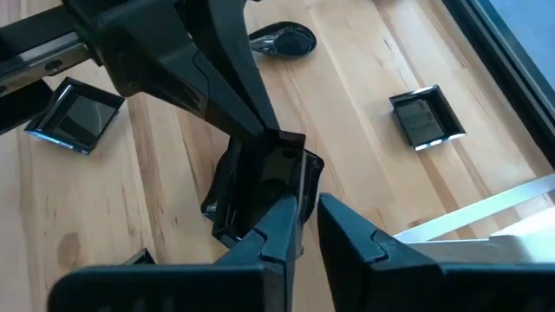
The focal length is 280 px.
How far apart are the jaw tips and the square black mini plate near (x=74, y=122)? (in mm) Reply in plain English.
258 mm.

